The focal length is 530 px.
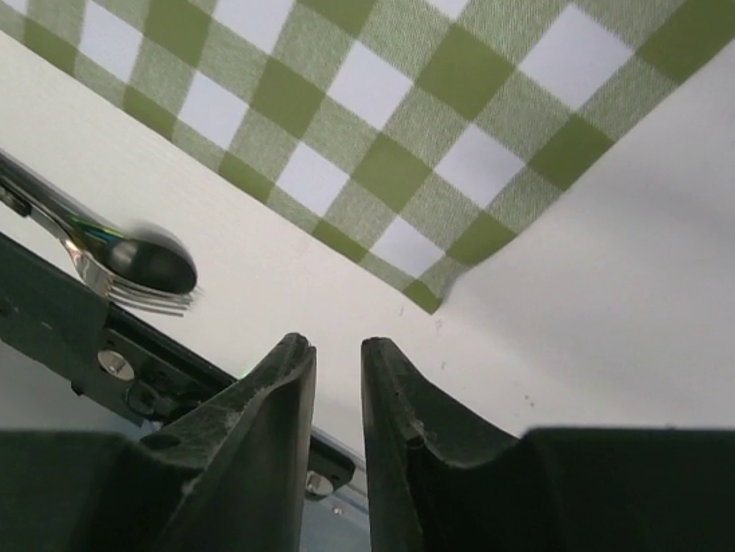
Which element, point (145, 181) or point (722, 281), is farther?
point (145, 181)

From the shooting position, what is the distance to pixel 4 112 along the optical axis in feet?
0.821

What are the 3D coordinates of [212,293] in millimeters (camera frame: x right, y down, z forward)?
(-87, 10, 293)

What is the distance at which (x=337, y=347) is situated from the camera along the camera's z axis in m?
0.290

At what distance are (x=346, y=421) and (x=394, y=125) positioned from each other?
0.674ft

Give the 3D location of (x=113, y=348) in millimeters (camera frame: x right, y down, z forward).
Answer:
(-184, 52, 372)

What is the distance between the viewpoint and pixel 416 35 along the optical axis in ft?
0.572

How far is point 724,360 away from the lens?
8.69 inches

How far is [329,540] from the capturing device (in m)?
0.469

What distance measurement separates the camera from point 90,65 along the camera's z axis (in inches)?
8.59

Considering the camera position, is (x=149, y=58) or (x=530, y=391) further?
(x=530, y=391)

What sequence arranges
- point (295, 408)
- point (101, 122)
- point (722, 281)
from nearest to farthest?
1. point (295, 408)
2. point (722, 281)
3. point (101, 122)

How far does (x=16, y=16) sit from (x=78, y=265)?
0.402ft

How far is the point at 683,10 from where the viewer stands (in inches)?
5.91

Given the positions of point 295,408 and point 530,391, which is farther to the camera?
point 530,391

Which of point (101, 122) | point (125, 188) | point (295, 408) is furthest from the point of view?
point (125, 188)

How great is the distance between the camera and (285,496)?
0.278ft

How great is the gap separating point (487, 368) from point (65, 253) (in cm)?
25.3

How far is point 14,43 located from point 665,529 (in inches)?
11.14

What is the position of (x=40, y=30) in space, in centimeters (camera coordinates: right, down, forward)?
(-13.8, -10.4, 21.4)

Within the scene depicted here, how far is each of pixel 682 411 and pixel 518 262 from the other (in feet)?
0.359

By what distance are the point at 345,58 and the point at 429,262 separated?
92mm

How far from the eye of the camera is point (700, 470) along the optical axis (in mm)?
32
